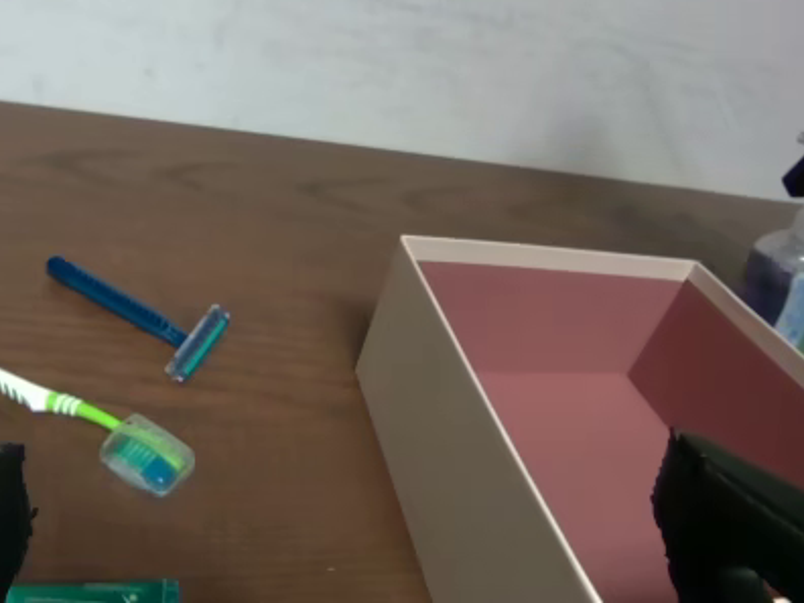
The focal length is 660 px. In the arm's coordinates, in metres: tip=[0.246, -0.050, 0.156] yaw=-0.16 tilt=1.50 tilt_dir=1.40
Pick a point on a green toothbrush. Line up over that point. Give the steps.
Green toothbrush: pixel (147, 453)
Going straight down, the gripper lands: below the image
Offset right in the image: about -0.040 m
Offset up in the image: about 0.134 m
Image right, in the arm's axes = (cos(yaw), sin(yaw)) = (cos(-0.16), sin(-0.16)) = (0.987, -0.159)
Image up, in the arm's axes = (-sin(yaw), cos(yaw)) = (0.159, 0.987)
Move = offset right * image right + offset up * image up = -0.040 * (0.987, -0.159) + 0.134 * (0.159, 0.987) = (-0.018, 0.139) m
Goal = tip + move = (0.246, -0.050) + (-0.018, 0.139) = (0.228, 0.089) m
Distance to move = sqrt((-0.018)^2 + 0.139^2) = 0.140 m
Lined up already (within 0.02 m)? 0.140 >= 0.02, so no
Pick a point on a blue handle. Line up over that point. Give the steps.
Blue handle: pixel (61, 269)
Going straight down, the gripper lands: below the image
Offset right in the image: about -0.119 m
Offset up in the image: about 0.253 m
Image right, in the arm's axes = (cos(yaw), sin(yaw)) = (cos(-0.16), sin(-0.16)) = (0.987, -0.159)
Image up, in the arm's axes = (-sin(yaw), cos(yaw)) = (0.159, 0.987)
Move = offset right * image right + offset up * image up = -0.119 * (0.987, -0.159) + 0.253 * (0.159, 0.987) = (-0.077, 0.269) m
Goal = tip + move = (0.246, -0.050) + (-0.077, 0.269) = (0.169, 0.219) m
Distance to move = sqrt((-0.077)^2 + 0.269^2) = 0.280 m
Lined up already (within 0.02 m)? 0.280 >= 0.02, so no
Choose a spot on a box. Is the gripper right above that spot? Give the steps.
Box: pixel (549, 352)
Going straight down, the gripper lands: below the image
Offset right in the image: about 0.179 m
Offset up in the image: about 0.254 m
Image right, in the arm's axes = (cos(yaw), sin(yaw)) = (cos(-0.16), sin(-0.16)) = (0.987, -0.159)
Image up, in the arm's axes = (-sin(yaw), cos(yaw)) = (0.159, 0.987)
Move = offset right * image right + offset up * image up = 0.179 * (0.987, -0.159) + 0.254 * (0.159, 0.987) = (0.217, 0.222) m
Goal = tip + move = (0.246, -0.050) + (0.217, 0.222) = (0.463, 0.172) m
Distance to move = sqrt(0.217^2 + 0.222^2) = 0.310 m
Lined up (within 0.02 m)? 0.310 >= 0.02, so no
